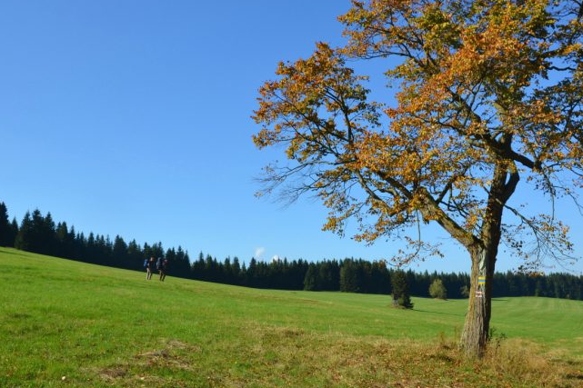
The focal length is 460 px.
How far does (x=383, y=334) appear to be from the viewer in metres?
22.3

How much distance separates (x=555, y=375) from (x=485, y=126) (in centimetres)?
838

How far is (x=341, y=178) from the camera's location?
1797cm

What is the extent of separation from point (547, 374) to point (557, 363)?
3378mm

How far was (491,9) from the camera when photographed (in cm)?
1543

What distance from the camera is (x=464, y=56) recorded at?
12.8 m

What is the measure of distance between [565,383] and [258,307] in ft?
63.8

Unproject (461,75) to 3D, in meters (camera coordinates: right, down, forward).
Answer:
(5.13, -3.56, 13.29)

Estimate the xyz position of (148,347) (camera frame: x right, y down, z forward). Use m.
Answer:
(-4.04, 4.39, 13.45)

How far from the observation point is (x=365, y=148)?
49.5ft

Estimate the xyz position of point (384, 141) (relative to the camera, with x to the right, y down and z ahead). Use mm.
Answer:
(3014, -1706, 14481)

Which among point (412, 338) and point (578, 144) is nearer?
point (578, 144)

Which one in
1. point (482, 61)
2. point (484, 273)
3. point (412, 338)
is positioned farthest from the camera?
point (412, 338)

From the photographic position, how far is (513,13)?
13.7 meters

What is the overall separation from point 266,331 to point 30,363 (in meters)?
9.57

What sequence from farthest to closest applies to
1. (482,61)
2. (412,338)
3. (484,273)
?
(412,338), (484,273), (482,61)

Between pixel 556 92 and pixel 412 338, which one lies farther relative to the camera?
pixel 412 338

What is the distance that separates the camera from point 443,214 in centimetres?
1600

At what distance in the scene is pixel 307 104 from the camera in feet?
56.4

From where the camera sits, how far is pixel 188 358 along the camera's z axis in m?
12.9

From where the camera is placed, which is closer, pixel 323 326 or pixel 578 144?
pixel 578 144

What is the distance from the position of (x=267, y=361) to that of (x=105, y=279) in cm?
2368

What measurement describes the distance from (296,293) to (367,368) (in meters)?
65.9
